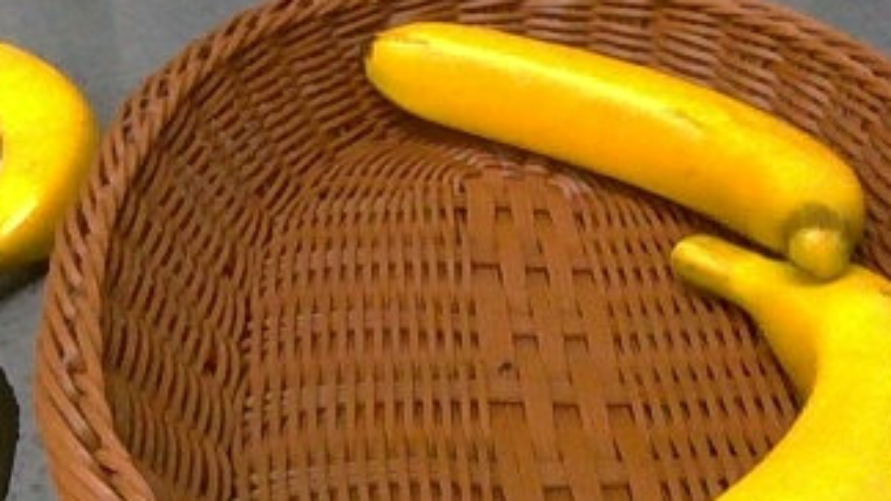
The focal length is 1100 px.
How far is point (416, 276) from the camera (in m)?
0.354
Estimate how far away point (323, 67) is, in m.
0.408
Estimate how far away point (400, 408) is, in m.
0.304
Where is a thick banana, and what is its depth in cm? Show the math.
Position in the image: (647, 128)
Edge pixels: (387, 31), (861, 222)
Apparent span = sqrt((861 - 387)^2 + (222 - 31)^2) = 511 px
Real span: about 17.4 cm
Depth = focal length * real span / apparent span = 1100 * 17.4 / 511 = 37.5 cm
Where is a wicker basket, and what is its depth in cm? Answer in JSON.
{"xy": [383, 381], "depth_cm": 31.3}
